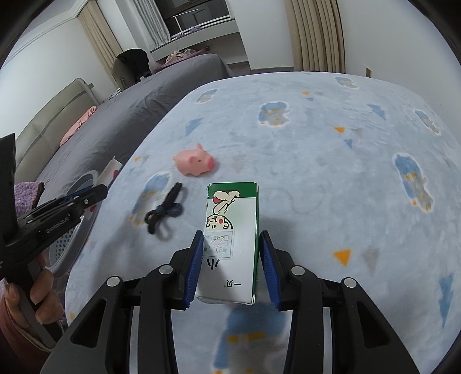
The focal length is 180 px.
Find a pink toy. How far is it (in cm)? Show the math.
Pixel: (196, 161)
Endpoints: (188, 149), (200, 174)
Apparent size = √((200 − 188)² + (174 − 149)²) = 28 px
Actual size ≈ 3.4 cm
Depth = focal length × actual size ÷ apparent size = 180 × 3.4 ÷ 28 = 21.9 cm
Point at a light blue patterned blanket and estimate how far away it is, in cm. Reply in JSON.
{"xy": [354, 165], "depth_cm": 16.1}
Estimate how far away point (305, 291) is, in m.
0.061
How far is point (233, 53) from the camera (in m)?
1.927
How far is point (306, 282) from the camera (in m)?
0.066
